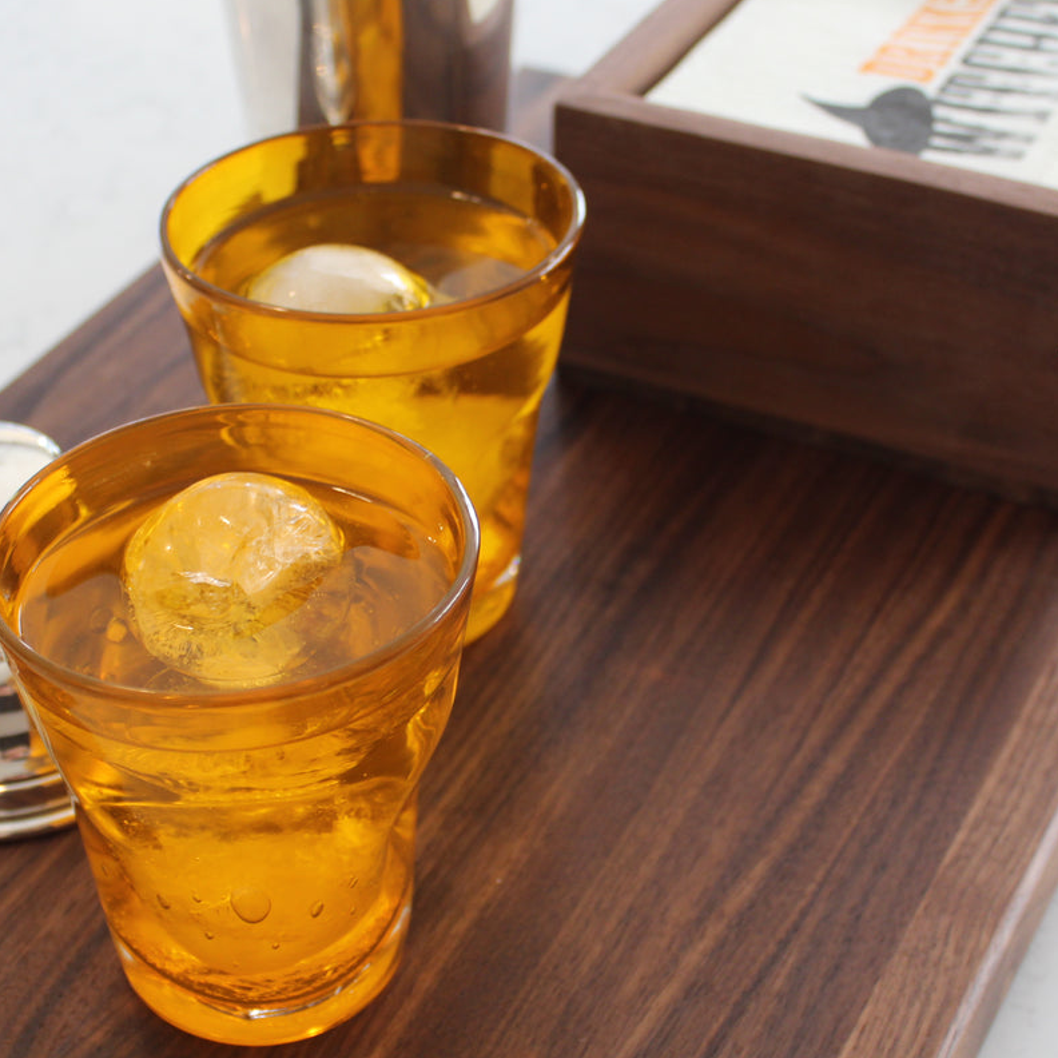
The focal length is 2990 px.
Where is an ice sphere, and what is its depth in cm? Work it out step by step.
Position in the image: (233, 579)
Opposite edges: (164, 663), (302, 489)
Size in pixels = √((302 - 164)² + (663 - 489)²) = 222 px
True size ≈ 4.2 cm
Distance = focal length · true size / size in pixels = 2990 · 4.2 / 222 = 56.6 cm
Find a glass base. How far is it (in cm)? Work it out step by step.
Position in the image: (270, 1017)
Opposite edges: (154, 1011), (389, 983)
Size in pixels = √((389 - 154)² + (1011 - 983)²) = 237 px
True size ≈ 4.8 cm
Distance = focal length · true size / size in pixels = 2990 · 4.8 / 237 = 60.6 cm
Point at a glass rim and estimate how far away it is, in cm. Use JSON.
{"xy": [253, 691], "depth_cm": 52.2}
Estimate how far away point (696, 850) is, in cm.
64.9
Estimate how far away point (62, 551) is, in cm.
58.0
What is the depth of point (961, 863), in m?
0.64
